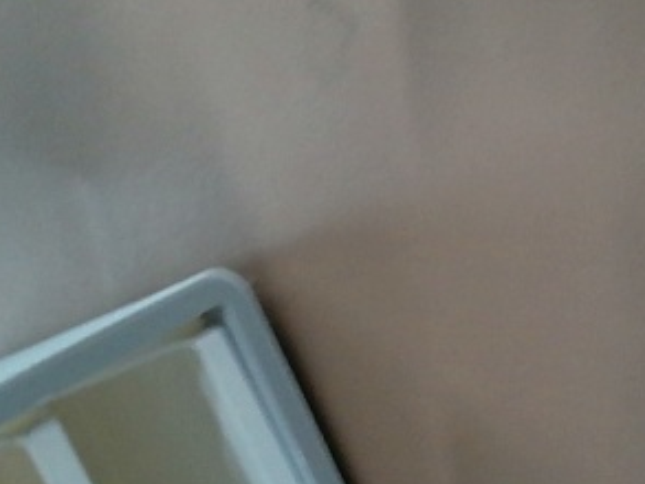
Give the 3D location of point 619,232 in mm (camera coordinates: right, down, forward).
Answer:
(74, -2, 206)

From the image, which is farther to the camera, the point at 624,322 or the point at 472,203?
the point at 472,203

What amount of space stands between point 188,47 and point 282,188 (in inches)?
2.39

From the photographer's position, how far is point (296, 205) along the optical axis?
29.4 cm

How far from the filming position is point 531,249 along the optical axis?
0.228 meters

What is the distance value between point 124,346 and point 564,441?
5.62 inches

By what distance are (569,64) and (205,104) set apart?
149 millimetres

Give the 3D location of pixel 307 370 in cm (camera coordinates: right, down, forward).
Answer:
(-0.5, 4.9, 32.5)

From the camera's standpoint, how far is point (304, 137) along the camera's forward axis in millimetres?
279

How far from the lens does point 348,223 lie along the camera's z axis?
278mm

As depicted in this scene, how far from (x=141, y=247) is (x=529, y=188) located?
209 mm

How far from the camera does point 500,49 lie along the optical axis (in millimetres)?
213

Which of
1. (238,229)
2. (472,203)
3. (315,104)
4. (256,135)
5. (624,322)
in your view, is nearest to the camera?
(624,322)

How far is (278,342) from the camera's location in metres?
0.332

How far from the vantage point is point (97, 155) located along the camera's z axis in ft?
1.251

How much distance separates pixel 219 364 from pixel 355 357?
51 millimetres

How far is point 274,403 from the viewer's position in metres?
0.316

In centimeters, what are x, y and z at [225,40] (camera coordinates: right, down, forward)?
(-3.2, -6.7, 29.1)

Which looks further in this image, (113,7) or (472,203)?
(113,7)

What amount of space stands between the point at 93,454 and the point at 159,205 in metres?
0.113

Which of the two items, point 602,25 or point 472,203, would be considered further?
point 472,203

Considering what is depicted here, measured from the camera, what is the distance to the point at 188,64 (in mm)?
310

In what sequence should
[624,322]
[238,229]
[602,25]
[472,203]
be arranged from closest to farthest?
[602,25]
[624,322]
[472,203]
[238,229]
